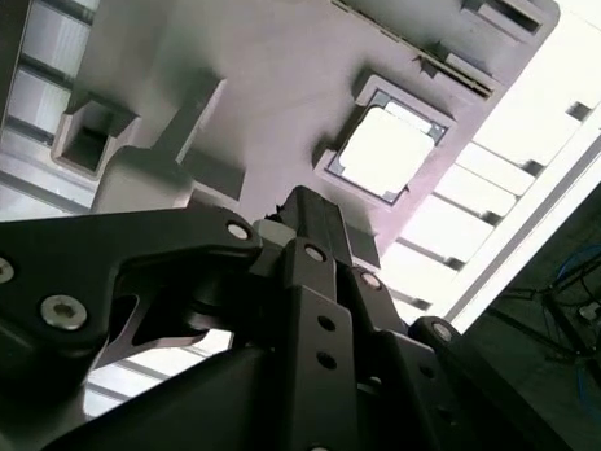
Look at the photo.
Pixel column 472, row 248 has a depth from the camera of 13.9 inches.
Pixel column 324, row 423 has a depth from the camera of 2.8 inches.
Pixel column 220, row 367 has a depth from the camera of 3.2 inches.
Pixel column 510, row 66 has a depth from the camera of 11.4 inches.
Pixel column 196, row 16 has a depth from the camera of 10.8 inches.
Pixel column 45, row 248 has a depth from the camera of 3.3 inches.
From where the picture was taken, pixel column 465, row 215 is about 13.5 inches away.
